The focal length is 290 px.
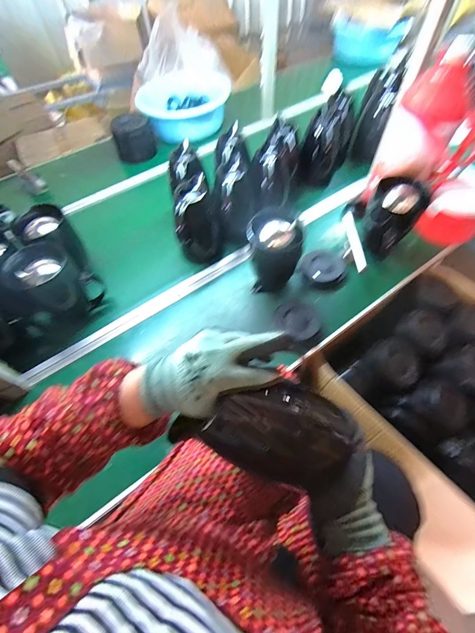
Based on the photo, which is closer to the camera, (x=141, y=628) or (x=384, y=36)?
(x=141, y=628)

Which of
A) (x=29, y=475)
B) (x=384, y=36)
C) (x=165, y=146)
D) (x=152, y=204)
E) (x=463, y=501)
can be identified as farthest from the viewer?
(x=384, y=36)

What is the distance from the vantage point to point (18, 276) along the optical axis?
0.626 meters

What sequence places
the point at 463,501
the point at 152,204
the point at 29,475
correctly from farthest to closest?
the point at 152,204 > the point at 463,501 > the point at 29,475

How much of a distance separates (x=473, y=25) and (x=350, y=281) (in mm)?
2351

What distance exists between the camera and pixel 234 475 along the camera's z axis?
0.455 m

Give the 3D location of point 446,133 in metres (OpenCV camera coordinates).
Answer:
(0.512, -0.448, 0.704)

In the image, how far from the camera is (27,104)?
1.574 m

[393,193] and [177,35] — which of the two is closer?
[393,193]

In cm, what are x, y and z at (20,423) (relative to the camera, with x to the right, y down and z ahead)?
(-23.0, 11.3, 30.5)

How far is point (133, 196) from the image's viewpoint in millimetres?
923

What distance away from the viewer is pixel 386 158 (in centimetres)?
82.4

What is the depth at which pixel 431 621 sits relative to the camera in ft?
0.929

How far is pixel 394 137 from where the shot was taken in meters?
0.785

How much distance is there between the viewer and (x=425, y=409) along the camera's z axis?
2.220ft

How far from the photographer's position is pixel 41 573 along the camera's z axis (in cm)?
20.4

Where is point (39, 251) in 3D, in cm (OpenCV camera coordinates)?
(-46.4, -15.3, 67.3)

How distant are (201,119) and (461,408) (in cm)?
130.4

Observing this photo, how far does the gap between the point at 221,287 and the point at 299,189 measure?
471mm

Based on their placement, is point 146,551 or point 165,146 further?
point 165,146

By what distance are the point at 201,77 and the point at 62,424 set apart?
2.123m

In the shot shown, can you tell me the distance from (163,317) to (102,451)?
48.6cm

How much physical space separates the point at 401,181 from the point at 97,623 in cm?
90.3
